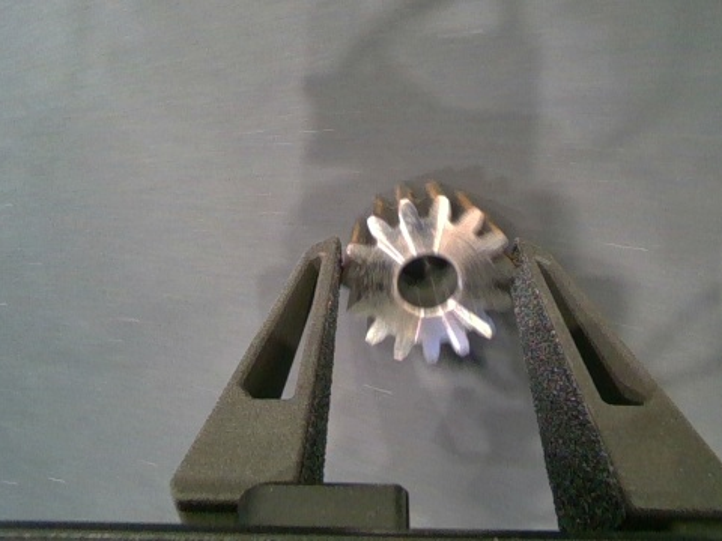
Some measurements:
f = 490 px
From where the picture was taken, the surface at (390, 266) is about 12 centimeters away.
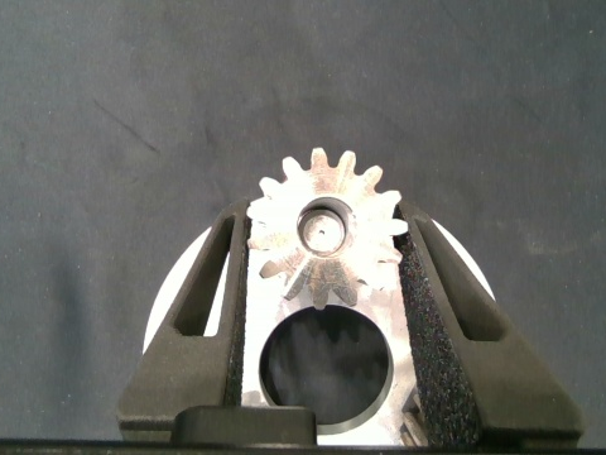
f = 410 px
From where the picture was taken, the surface at (13, 360) is about 15 centimeters away.
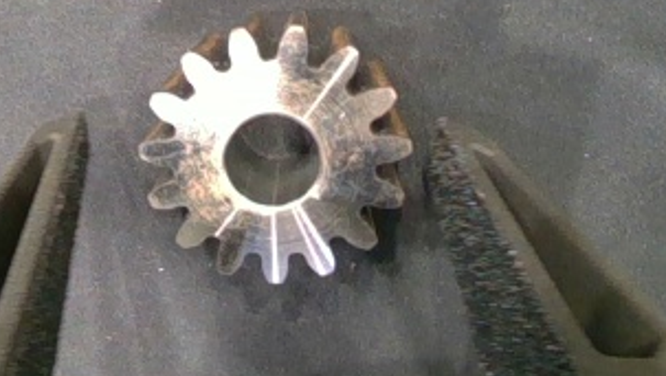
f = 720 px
From where the picture was taken, the surface at (91, 300) is about 15 centimeters away.
